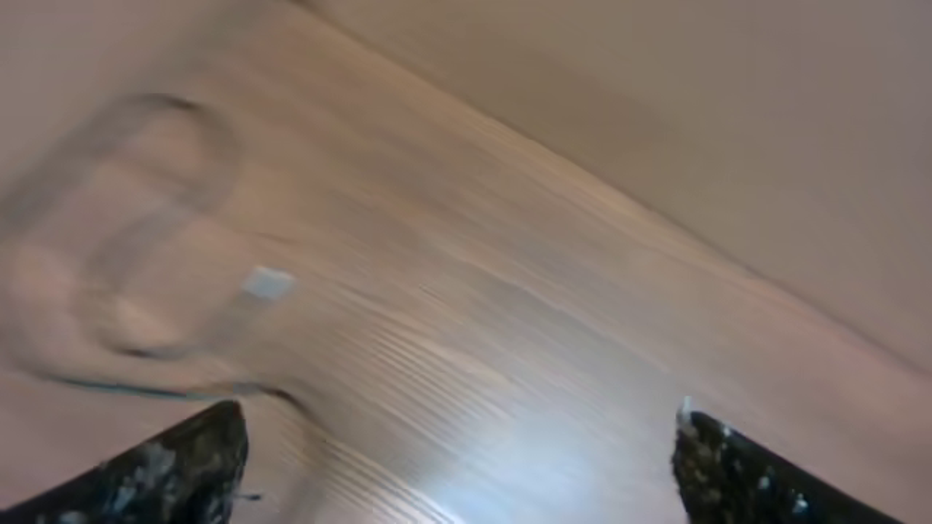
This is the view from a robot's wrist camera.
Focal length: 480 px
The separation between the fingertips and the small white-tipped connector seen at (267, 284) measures 40 cm.
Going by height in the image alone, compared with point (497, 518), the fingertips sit higher.
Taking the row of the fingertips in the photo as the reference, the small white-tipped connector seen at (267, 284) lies above it.
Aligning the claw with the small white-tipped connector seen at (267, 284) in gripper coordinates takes 19 cm left and 14 cm down.
